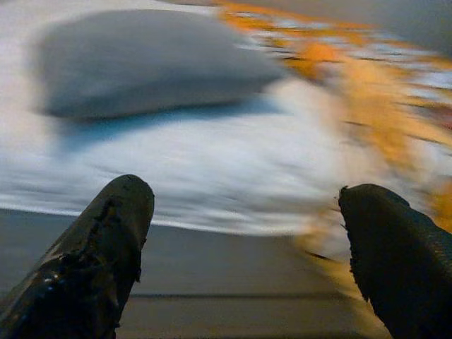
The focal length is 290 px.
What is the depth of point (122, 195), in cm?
8.1
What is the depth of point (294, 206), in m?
0.460
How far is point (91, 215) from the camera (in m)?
0.069
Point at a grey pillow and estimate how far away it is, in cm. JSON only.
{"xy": [121, 63], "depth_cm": 38.8}
